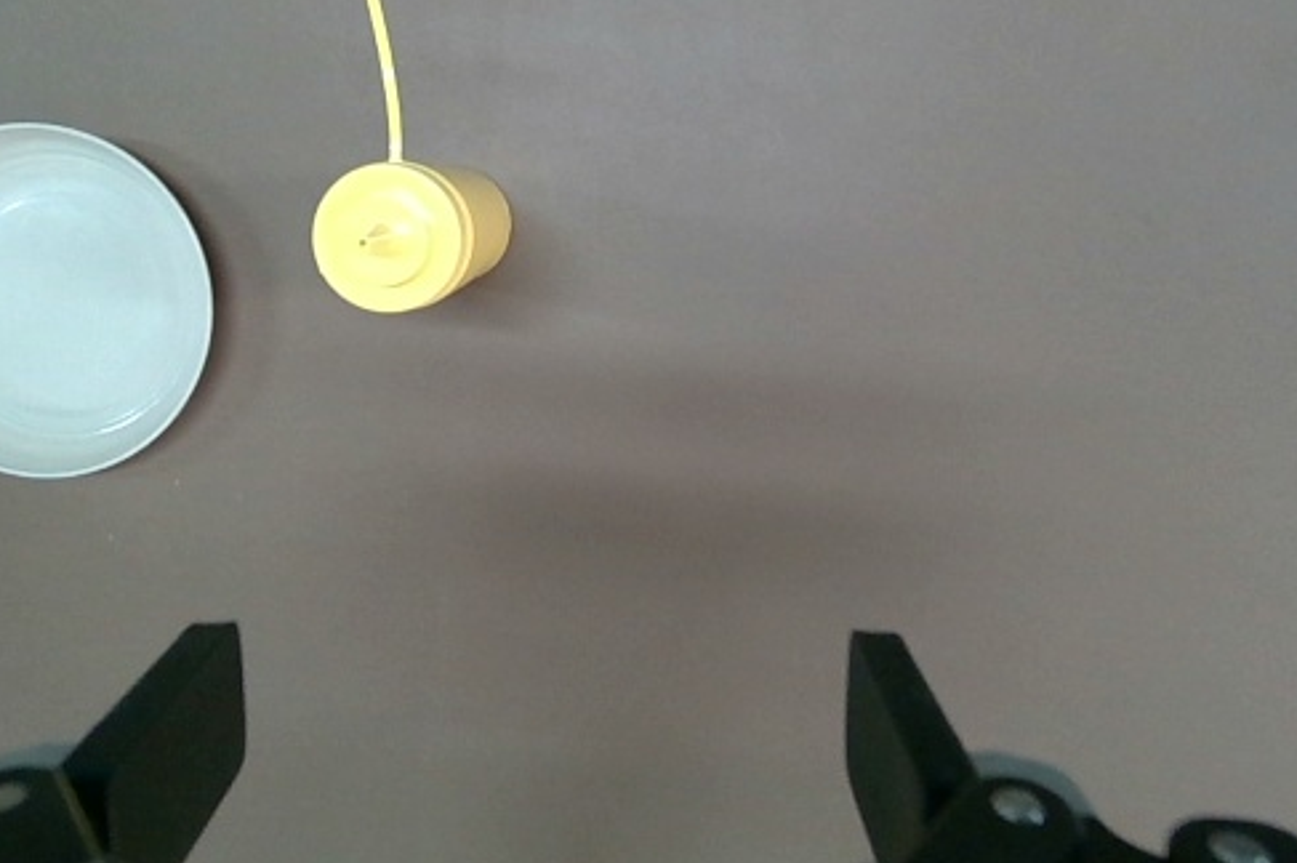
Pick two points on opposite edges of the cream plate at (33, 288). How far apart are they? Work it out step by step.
True size ≈ 19.7 cm
Edges: (37, 126), (37, 475)
Apparent size = 475 − 126 = 349 px
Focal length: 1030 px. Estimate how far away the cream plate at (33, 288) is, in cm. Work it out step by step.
Distance from the camera = focal length × true size / apparent size = 1030 × 19.7 / 349 = 58.1 cm
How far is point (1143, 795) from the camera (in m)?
0.600
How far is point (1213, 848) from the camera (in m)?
0.097
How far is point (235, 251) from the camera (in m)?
0.587
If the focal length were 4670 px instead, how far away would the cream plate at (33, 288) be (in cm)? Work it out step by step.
Distance from the camera = focal length × true size / apparent size = 4670 × 19.7 / 349 = 263.6 cm
